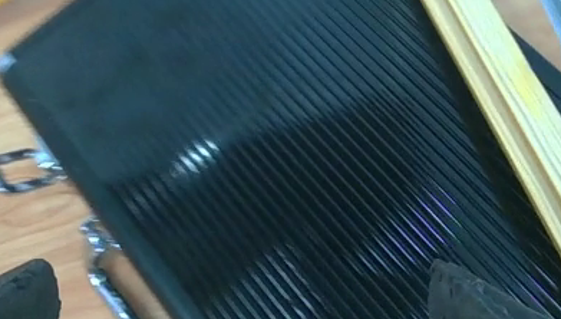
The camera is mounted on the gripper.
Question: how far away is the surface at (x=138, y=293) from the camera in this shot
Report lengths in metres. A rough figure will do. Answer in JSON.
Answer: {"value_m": 0.33}

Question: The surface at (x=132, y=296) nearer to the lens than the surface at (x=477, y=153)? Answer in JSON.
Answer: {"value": false}

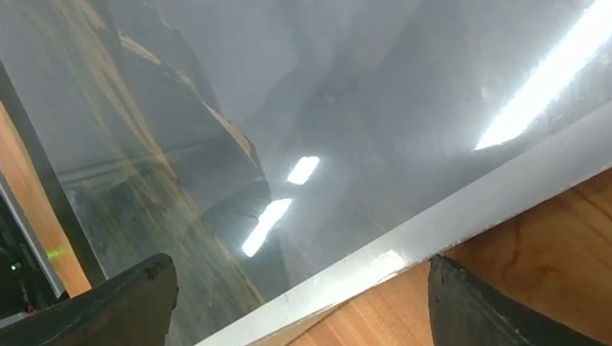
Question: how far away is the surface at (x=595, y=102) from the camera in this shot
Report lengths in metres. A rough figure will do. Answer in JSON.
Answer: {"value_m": 0.11}

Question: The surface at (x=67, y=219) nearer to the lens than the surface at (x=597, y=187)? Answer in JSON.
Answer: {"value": false}

